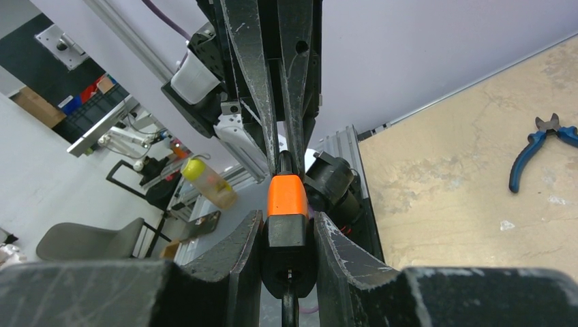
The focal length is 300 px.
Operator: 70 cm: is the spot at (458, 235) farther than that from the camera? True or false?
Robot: false
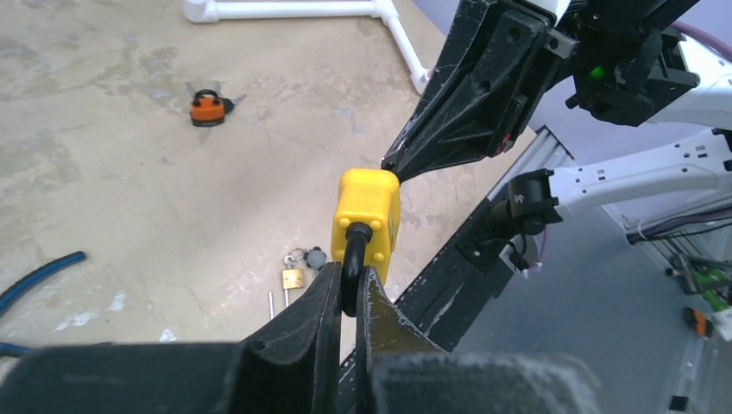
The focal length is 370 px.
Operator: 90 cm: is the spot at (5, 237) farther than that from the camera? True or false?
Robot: false
